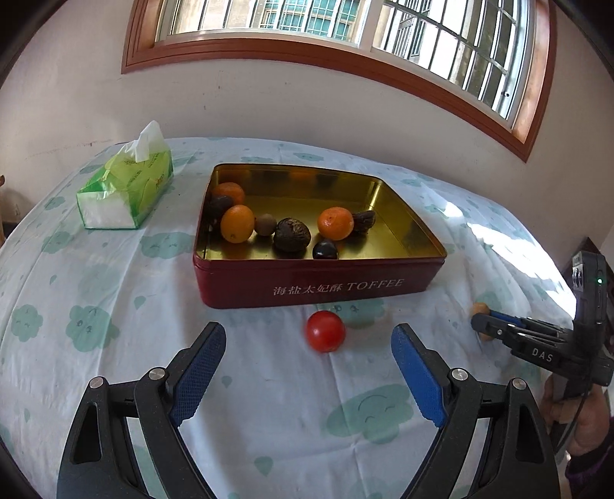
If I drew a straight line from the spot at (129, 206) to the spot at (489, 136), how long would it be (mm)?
Just about 1007 mm.
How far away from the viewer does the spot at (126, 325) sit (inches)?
Somewhere near 5.5 in.
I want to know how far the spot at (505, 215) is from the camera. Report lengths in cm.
Estimated at 58.2 cm.
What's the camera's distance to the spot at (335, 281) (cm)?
It's roughly 18.4 cm from the lens.
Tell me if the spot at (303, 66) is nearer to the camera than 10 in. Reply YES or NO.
NO
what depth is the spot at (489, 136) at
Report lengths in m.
I'd estimate 0.576 m.
